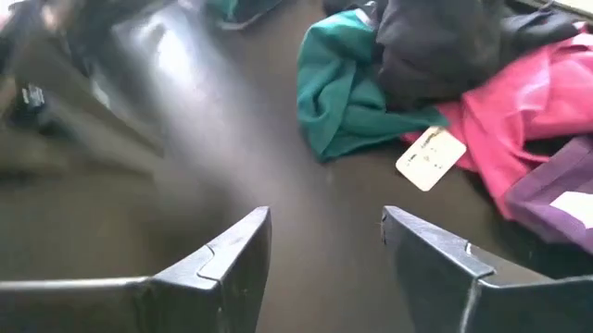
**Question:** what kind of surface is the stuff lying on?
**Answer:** A dark, slightly shiny flat surface.

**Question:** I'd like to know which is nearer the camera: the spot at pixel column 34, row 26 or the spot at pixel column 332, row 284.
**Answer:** the spot at pixel column 34, row 26

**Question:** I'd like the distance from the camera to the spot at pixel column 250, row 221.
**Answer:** 3.6in

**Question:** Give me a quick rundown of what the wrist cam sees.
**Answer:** Several crumpled fabric pieces in green, black, pink and purple are bunched at the upper right, with a small pale tag or card beside them. The left side is blurry and mostly dark, with a shiny patch of reflected light. Two gripper jaws stick in from the bottom edge.

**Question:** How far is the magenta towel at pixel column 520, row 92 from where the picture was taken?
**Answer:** 9.0in

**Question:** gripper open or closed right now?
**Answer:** It's open, with a clear gap between the jaws.

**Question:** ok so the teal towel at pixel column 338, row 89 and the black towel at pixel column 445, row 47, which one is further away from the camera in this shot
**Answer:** the teal towel

